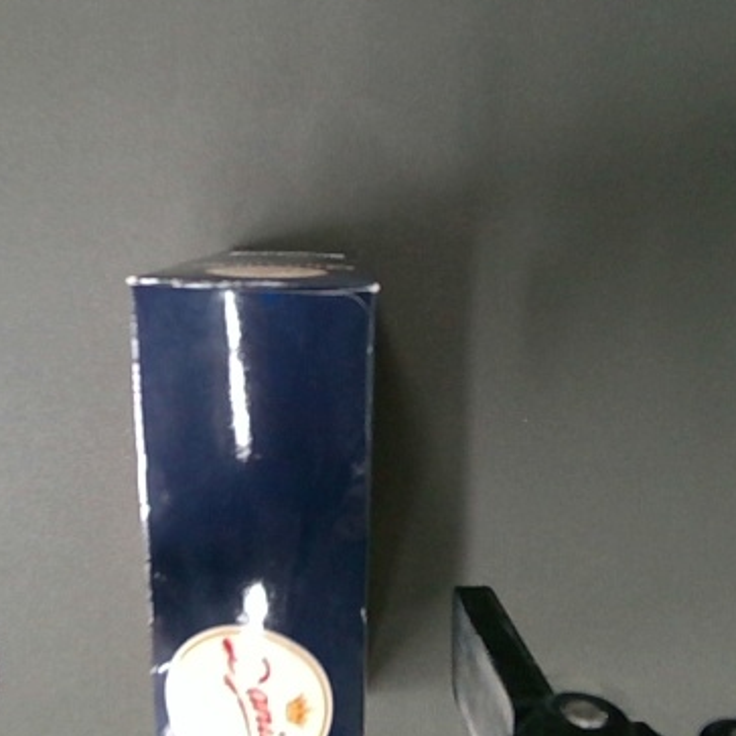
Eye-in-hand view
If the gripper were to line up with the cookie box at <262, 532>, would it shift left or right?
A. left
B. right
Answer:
B
